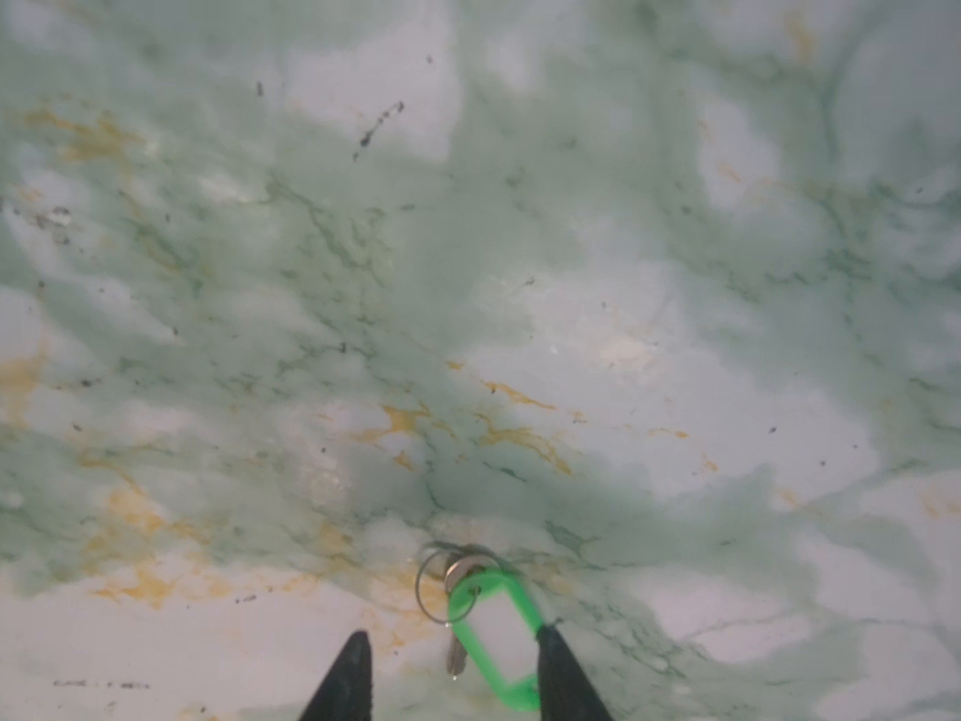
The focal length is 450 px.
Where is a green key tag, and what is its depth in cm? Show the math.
Pixel: (498, 617)
Edges: (474, 661), (541, 616)
Span in pixels = sqrt((541 - 474)^2 + (661 - 616)^2) = 81 px
True span: about 2.4 cm
Distance from the camera = focal length * true span / span in pixels = 450 * 2.4 / 81 = 13.3 cm
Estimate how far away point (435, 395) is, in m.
0.116
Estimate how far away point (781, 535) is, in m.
0.130
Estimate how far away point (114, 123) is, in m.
0.098
